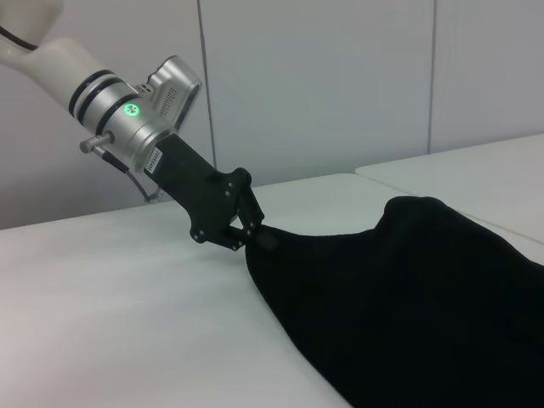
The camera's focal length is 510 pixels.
Relative to the camera, pixel (397, 295) sits at a depth of 43.3 cm.
Pixel (235, 77) is farther from the camera than pixel (480, 359) by 45.7 cm.
Seen from the camera, pixel (431, 349) lies at a depth of 35.5 cm.
Measured from the camera, pixel (388, 137) sits behind pixel (58, 114) by 18.7 cm.
